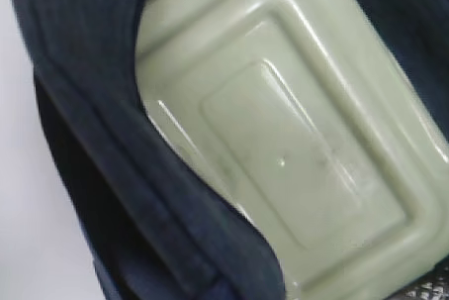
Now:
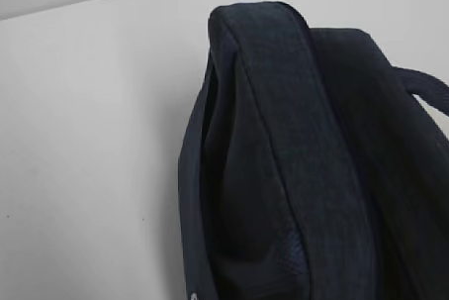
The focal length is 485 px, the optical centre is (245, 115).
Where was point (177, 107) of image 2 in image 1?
out of view
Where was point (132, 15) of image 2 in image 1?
out of view
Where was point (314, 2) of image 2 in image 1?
out of view
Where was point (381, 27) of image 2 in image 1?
out of view
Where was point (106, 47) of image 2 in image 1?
out of view
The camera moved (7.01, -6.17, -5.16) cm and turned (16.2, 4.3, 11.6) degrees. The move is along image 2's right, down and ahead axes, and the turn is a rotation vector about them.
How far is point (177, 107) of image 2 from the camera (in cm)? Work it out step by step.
Same point in image 1: out of view, so can't triangulate
Depth ~ 45.2 cm
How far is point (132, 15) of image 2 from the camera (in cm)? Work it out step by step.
Same point in image 1: out of view, so can't triangulate
Depth ~ 50.3 cm
